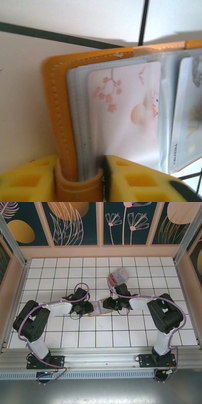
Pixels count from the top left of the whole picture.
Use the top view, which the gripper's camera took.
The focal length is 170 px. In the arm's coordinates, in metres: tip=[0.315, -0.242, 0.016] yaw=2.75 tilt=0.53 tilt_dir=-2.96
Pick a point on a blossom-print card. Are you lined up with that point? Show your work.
Blossom-print card: pixel (123, 109)
Going straight down, the gripper lands at: (83, 162)
Gap right in the image ≈ 0.021 m
Gap up in the image ≈ 0.030 m
Image right, in the arm's axes = (cos(yaw), sin(yaw)) = (cos(2.75), sin(2.75)) = (-0.924, 0.382)
Image up, in the arm's axes = (-sin(yaw), cos(yaw)) = (-0.382, -0.924)
Move = gap right × image right + gap up × image up = 0.021 × (-0.924, 0.382) + 0.030 × (-0.382, -0.924) = (-0.031, -0.020) m
New position = tip + move = (0.315, -0.242) + (-0.031, -0.020) = (0.284, -0.262) m
Length of the move = √((-0.031)² + (-0.020)²) = 0.037 m
Lined up (within 0.02 m)? 0.037 ≥ 0.02, so no
